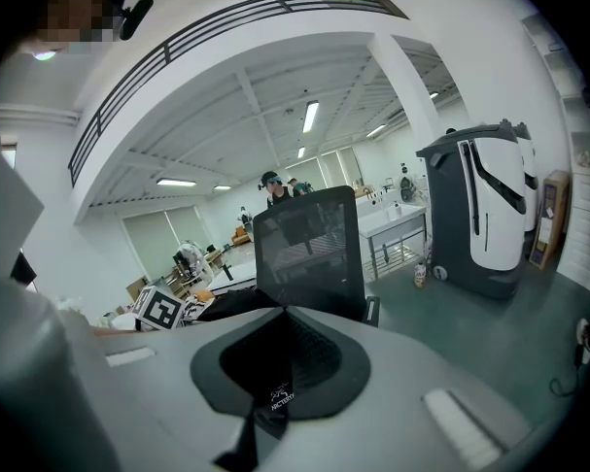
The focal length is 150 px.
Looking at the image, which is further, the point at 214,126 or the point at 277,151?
the point at 277,151

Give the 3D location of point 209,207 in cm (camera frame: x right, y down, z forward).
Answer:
(-340.7, -115.9, 528.7)

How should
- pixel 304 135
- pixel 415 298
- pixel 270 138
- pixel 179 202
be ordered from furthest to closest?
1. pixel 179 202
2. pixel 304 135
3. pixel 270 138
4. pixel 415 298

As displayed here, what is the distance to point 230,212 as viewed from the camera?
548.8 cm

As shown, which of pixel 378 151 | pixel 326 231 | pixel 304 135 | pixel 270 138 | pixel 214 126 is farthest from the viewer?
pixel 378 151

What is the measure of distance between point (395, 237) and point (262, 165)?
499.8cm

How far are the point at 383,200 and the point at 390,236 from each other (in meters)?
2.57

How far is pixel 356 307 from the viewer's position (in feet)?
1.29

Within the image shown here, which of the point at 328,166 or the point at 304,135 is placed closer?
the point at 304,135

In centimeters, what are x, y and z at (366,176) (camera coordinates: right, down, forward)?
(290.2, -239.3, 539.3)

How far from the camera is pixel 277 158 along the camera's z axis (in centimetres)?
468.6

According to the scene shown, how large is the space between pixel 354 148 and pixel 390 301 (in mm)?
5999

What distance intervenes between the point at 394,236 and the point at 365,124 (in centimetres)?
496.2

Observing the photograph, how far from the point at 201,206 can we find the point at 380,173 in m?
7.34

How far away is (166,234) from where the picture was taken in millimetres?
3736

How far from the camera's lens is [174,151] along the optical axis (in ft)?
6.33

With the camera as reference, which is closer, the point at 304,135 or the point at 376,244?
the point at 376,244

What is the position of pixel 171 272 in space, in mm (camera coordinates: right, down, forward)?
(-3695, 1101, 3524)

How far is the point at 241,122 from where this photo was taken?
199.5cm

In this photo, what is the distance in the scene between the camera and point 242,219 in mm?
5540

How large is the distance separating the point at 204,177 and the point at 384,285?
4.83 meters

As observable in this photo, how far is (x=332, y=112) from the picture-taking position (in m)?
2.87

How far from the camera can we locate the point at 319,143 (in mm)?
4602
